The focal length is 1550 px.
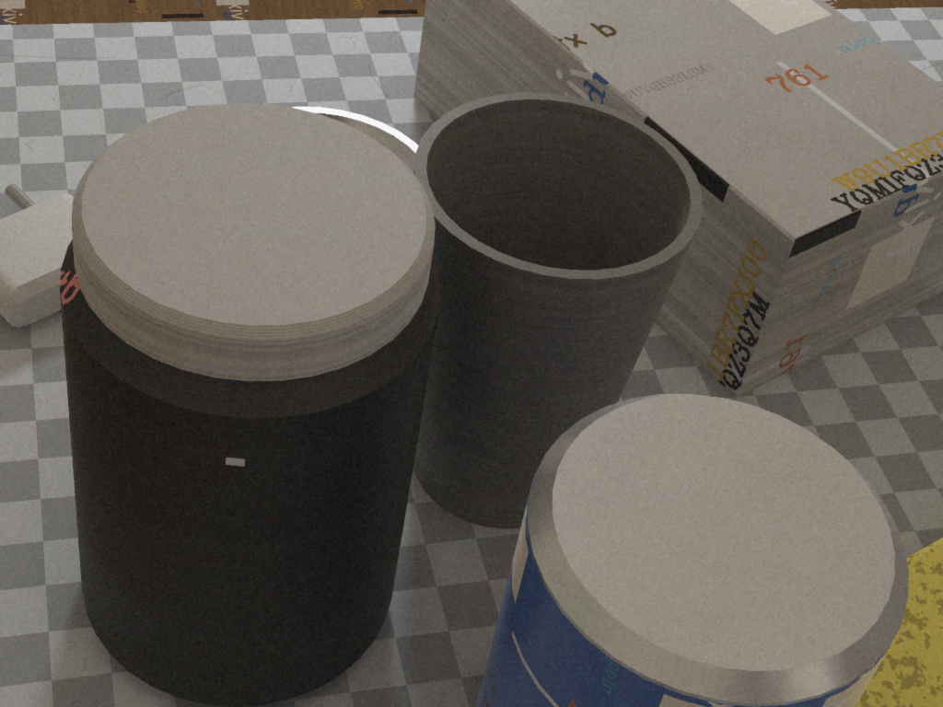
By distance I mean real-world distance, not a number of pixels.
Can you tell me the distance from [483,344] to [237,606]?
0.08m

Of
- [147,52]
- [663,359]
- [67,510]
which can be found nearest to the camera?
[67,510]

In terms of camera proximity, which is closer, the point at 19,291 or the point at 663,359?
the point at 19,291

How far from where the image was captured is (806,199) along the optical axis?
44.2 centimetres

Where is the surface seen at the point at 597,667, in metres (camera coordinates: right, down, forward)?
(0.023, 0.056, 0.278)

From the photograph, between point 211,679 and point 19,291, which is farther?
point 19,291

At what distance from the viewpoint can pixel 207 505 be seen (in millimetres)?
316

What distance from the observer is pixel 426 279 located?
1.033ft

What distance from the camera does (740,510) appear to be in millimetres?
296

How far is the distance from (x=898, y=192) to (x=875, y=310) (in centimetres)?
5.7

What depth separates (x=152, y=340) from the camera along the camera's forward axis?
0.958ft

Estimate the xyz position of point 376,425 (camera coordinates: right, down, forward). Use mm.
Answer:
(-19, 15, 316)

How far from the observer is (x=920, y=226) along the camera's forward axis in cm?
47.5

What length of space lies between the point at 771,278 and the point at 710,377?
0.161ft

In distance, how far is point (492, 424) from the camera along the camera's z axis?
1.282 ft

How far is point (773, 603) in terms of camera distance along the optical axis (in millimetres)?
281

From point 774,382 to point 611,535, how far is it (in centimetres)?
20.8
